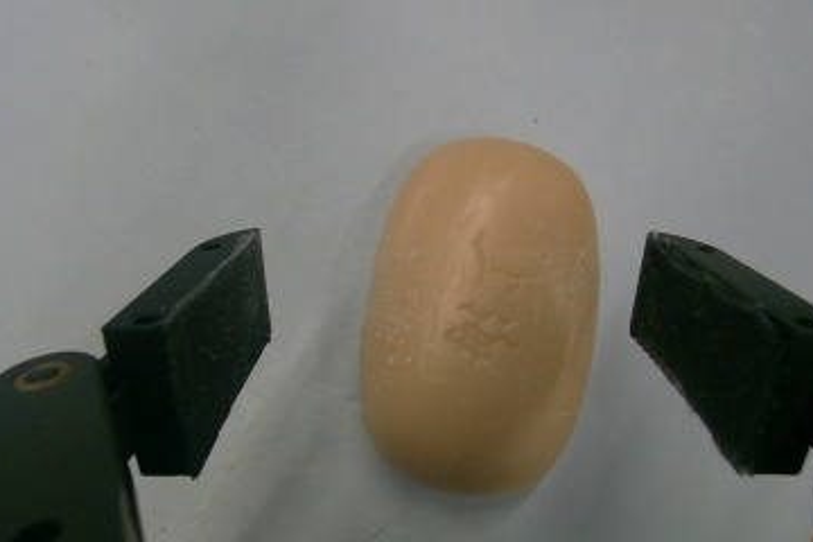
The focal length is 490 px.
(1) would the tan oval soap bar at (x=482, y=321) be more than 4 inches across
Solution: No.
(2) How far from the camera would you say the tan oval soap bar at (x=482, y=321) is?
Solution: Approx. 11.6 centimeters.
